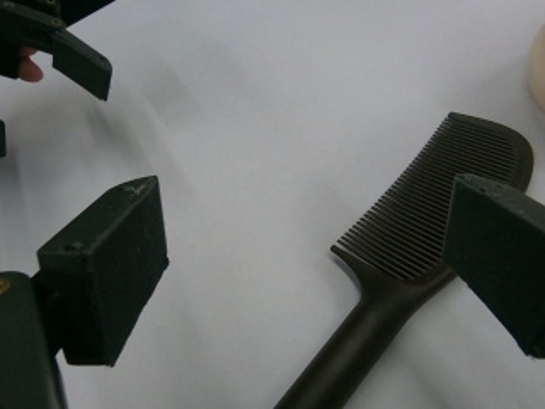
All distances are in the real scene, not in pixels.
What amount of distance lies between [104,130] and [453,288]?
0.255 metres

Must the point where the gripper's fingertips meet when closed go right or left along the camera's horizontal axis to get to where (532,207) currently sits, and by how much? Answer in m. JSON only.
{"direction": "right", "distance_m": 0.046}

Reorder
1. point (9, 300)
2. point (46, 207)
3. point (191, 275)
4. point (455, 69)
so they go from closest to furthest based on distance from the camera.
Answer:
point (9, 300) < point (191, 275) < point (455, 69) < point (46, 207)

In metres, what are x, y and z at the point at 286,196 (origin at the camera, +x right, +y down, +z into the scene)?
(0.008, -0.004, 0.201)

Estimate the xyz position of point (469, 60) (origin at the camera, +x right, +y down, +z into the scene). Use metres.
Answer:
(0.118, -0.087, 0.219)

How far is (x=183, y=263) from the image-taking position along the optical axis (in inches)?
7.71

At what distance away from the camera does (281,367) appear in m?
0.154

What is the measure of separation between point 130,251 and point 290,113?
6.83 inches

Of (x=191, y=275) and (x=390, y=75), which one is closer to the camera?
(x=191, y=275)

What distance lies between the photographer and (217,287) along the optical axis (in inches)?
7.19

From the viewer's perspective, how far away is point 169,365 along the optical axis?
0.550ft

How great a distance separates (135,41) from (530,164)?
0.326 meters

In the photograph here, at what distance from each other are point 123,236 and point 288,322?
0.104 metres

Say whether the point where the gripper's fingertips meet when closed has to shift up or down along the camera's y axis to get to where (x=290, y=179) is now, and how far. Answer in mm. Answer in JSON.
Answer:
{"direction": "up", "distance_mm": 20}

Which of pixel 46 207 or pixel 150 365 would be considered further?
pixel 46 207

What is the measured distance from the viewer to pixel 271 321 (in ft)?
0.544

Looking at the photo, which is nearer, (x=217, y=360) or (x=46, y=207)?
(x=217, y=360)

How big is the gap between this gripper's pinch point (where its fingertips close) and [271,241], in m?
0.078

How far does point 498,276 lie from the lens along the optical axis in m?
0.083

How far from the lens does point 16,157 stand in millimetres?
292

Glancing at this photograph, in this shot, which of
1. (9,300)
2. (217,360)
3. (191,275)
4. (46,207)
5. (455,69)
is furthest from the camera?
(46,207)

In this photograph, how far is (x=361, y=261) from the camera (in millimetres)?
164

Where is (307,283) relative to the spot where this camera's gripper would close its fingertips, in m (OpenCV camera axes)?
(0.005, 0.030, 0.059)

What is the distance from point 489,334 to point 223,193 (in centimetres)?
14.5

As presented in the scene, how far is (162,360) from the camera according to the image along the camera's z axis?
0.170 meters

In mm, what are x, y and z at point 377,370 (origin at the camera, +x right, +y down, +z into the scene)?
(41, 65, 144)

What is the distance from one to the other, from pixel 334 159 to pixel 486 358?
117 mm
